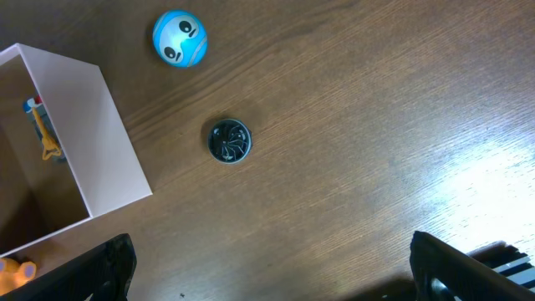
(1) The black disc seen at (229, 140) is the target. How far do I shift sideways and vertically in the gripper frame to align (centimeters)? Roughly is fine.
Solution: Move 4 centimeters to the left and 5 centimeters down.
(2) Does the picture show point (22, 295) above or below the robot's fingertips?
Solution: Point (22, 295) appears below the robot's fingertips in the picture.
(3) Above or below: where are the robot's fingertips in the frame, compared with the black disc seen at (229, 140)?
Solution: In the frame, the robot's fingertips are below the black disc seen at (229, 140).
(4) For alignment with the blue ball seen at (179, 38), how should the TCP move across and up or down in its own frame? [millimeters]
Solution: To center the blue ball seen at (179, 38) on the tool axis, the gripper moves 91 millimeters to the left and 60 millimeters up.
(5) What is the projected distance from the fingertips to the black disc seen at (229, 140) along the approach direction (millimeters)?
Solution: Roughly 221 millimeters.
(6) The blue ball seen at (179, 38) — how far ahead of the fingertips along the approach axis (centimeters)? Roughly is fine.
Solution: Around 23 centimeters forward.
